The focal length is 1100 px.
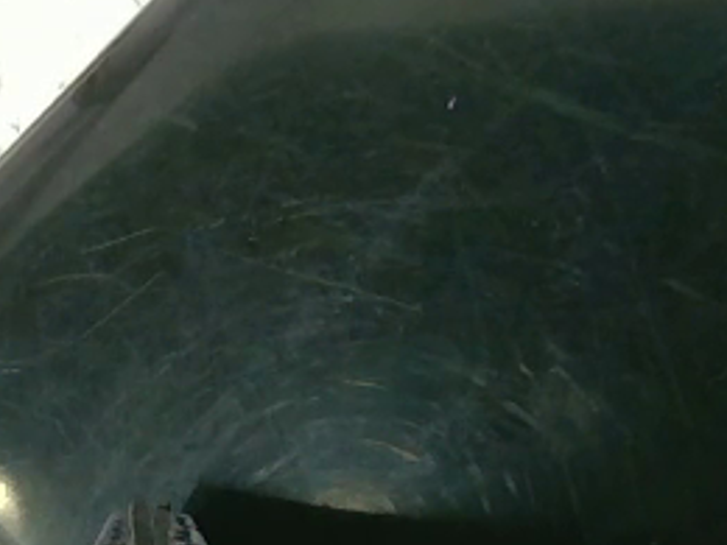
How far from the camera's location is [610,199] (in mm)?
124

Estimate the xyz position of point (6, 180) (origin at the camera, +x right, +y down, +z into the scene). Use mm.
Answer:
(-56, -15, 169)

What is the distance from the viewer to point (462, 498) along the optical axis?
12.8 cm

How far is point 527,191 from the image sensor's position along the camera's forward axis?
12.8 centimetres

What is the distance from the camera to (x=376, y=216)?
13.5cm

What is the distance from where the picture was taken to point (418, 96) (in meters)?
0.134

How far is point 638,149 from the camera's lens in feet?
0.405

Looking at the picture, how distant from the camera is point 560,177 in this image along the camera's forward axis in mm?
127

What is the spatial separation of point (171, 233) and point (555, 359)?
0.055m

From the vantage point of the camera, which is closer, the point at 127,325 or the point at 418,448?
the point at 418,448

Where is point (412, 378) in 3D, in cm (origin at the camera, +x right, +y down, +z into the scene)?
(0.6, 1.3, 13.2)

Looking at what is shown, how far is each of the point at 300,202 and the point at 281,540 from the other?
0.142 ft

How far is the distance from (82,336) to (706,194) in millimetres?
85

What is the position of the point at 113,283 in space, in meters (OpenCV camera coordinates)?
(-0.036, 0.002, 0.153)

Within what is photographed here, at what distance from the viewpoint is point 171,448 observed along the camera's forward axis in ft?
0.482

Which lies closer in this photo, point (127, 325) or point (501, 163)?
point (501, 163)

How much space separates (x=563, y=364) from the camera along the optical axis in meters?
0.125

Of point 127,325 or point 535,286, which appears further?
point 127,325

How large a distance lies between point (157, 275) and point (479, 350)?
47mm

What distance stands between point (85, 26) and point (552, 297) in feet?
1.053
